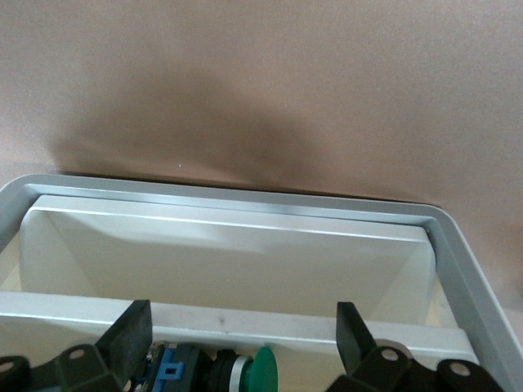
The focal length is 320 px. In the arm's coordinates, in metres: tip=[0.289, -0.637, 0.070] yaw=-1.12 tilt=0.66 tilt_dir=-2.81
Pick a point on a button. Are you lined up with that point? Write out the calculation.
Button: pixel (263, 371)
Where the gripper would land, going straight down: (244, 319)
Offset right in the image ≈ 0.013 m
Offset up in the image ≈ 0.008 m, after correcting for the viewing angle (in raw pixels, the point is below the landing spot)
Image right, in the arm's axes = (cos(yaw), sin(yaw)) = (cos(-1.12), sin(-1.12)) = (0.436, -0.900)
Image up, in the arm's axes = (-sin(yaw), cos(yaw)) = (0.900, 0.436)
Move = offset right · image right + offset up · image up = 0.013 · (0.436, -0.900) + 0.008 · (0.900, 0.436) = (0.013, -0.008) m
Target = tip + move = (0.289, -0.637) + (0.013, -0.008) = (0.302, -0.645) m
Distance to move = √(0.013² + (-0.008)²) = 0.015 m
Lined up (within 0.02 m)? 0.015 < 0.02, so yes
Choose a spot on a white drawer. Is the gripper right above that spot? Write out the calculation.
White drawer: pixel (246, 203)
Where the gripper would land, going straight down: (244, 319)
Offset right in the image ≈ -0.005 m
Offset up in the image ≈ 0.021 m
Image right, in the arm's axes = (cos(yaw), sin(yaw)) = (cos(-1.12), sin(-1.12)) = (0.436, -0.900)
Image up, in the arm's axes = (-sin(yaw), cos(yaw)) = (0.900, 0.436)
Move = offset right · image right + offset up · image up = -0.005 · (0.436, -0.900) + 0.021 · (0.900, 0.436) = (0.017, 0.014) m
Target = tip + move = (0.289, -0.637) + (0.017, 0.014) = (0.306, -0.623) m
Distance to move = √(0.017² + 0.014²) = 0.022 m
Lined up (within 0.02 m)? 0.022 ≥ 0.02, so no
